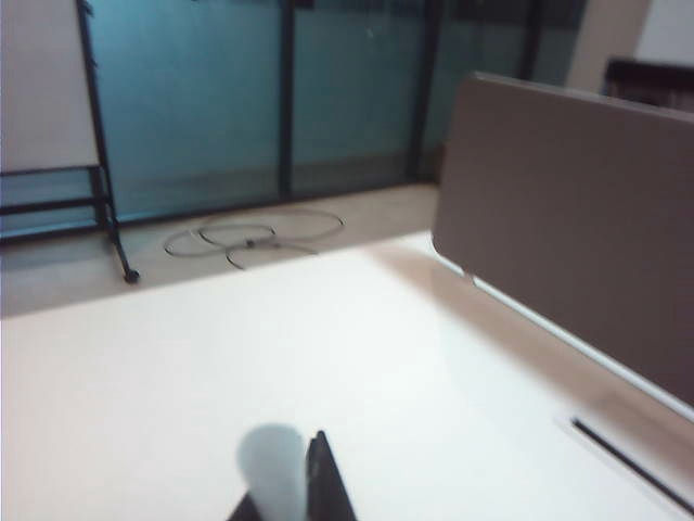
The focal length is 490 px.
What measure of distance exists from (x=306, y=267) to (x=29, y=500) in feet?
1.750

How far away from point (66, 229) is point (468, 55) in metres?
2.600

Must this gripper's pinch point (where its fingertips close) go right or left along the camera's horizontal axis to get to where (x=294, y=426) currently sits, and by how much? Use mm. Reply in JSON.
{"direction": "left", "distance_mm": 57}

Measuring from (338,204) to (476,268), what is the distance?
2.293 metres

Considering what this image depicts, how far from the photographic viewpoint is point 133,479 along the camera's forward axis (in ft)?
1.571

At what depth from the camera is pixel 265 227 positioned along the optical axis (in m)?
2.711

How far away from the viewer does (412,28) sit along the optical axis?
118.04 inches

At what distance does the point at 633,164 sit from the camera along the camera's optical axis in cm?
58.8

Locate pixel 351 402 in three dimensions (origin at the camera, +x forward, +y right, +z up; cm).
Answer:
(59.3, -0.2, -17.2)

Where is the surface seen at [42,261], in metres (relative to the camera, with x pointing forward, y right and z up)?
(2.238, -1.402, -0.009)

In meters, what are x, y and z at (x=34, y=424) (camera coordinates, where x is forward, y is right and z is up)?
(0.530, -0.342, -0.178)

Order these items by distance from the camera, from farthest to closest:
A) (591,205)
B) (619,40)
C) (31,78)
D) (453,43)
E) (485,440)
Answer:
(453,43) → (619,40) → (31,78) → (591,205) → (485,440)

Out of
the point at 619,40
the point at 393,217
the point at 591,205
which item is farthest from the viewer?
the point at 393,217

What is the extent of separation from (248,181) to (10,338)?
2.272 meters

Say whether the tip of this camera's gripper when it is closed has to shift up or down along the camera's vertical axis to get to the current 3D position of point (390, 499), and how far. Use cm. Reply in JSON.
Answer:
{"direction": "down", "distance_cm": 19.5}

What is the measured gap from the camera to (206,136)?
8.589ft

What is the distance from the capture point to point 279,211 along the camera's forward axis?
2.938 meters

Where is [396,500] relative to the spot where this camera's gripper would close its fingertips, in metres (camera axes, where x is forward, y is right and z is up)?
(0.381, 0.050, -0.195)

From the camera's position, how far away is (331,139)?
303.5cm

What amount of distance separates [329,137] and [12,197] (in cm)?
166.4

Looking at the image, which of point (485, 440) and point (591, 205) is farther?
point (591, 205)

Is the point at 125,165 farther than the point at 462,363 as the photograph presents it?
Yes

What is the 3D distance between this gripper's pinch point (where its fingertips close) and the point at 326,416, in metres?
0.496

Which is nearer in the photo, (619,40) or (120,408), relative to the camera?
(120,408)

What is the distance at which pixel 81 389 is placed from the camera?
58.2cm

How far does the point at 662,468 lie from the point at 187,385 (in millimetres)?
543

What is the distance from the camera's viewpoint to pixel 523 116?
2.309 feet
